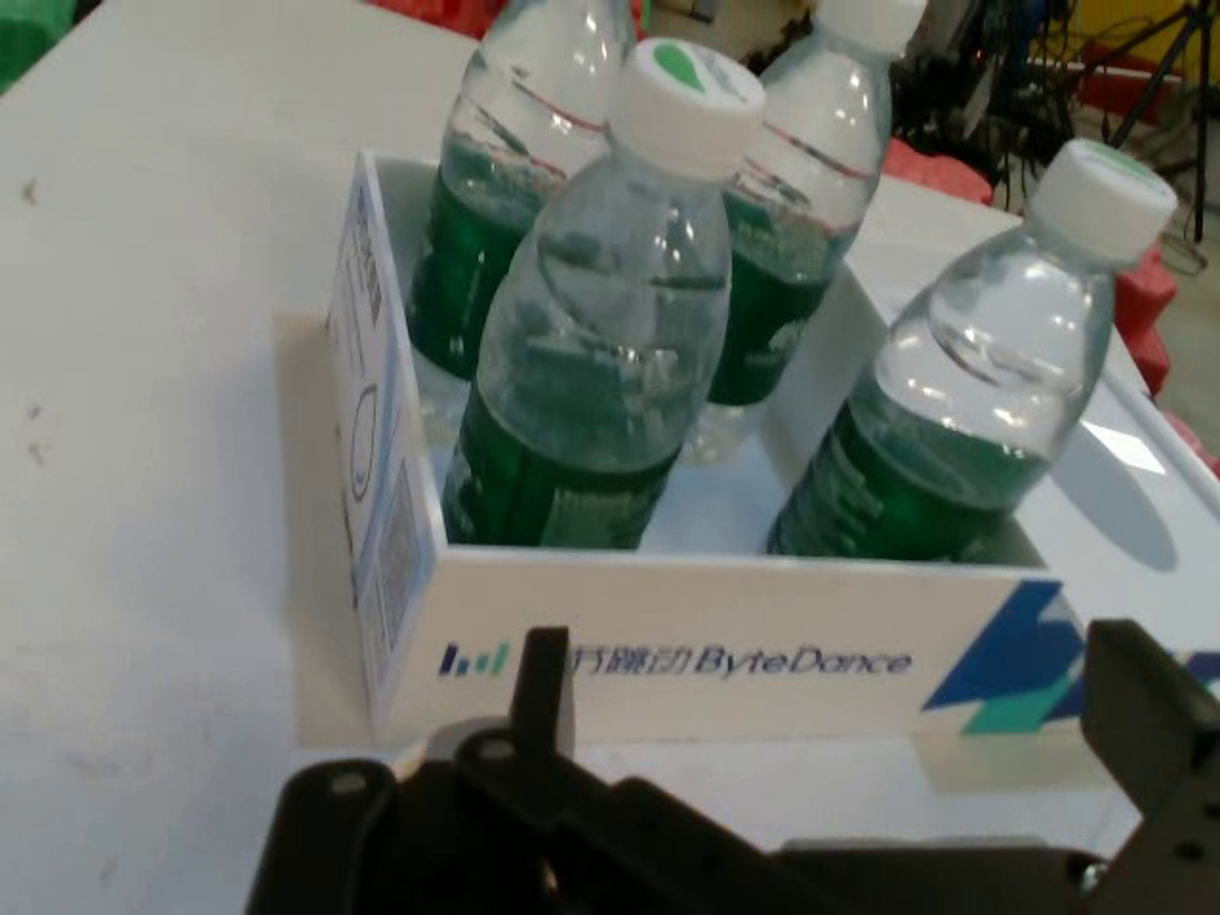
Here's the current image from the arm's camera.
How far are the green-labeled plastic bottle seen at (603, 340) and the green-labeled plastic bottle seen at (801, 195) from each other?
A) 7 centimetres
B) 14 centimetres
B
